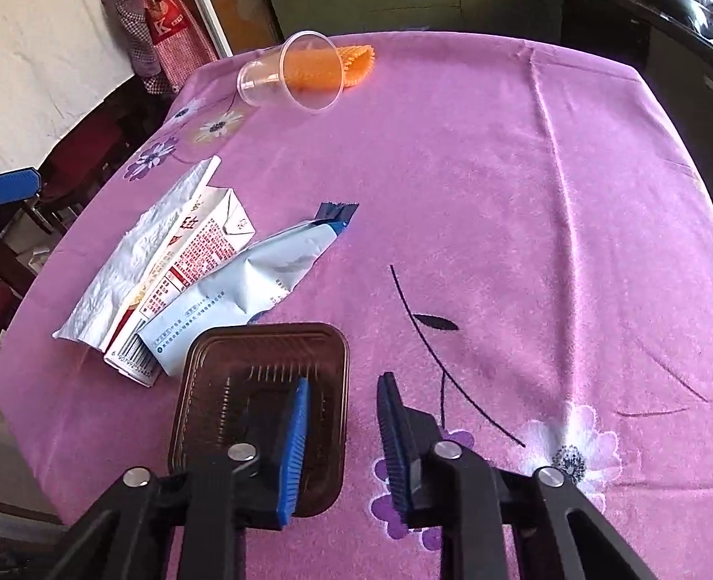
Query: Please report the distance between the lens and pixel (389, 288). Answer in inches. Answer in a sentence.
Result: Measured from the camera, pixel (389, 288) is 6.4 in away.
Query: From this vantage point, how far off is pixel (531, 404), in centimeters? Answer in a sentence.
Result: The distance from the camera to pixel (531, 404) is 12.1 cm.
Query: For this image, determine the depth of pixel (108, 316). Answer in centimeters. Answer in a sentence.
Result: From the lens, pixel (108, 316) is about 13.8 cm away.
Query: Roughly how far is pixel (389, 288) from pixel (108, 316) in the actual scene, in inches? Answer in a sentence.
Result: From pixel (389, 288) to pixel (108, 316) it is 5.5 in.
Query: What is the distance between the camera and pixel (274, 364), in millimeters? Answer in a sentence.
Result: The z-distance from the camera to pixel (274, 364) is 123 mm.
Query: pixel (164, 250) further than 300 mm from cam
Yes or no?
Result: No
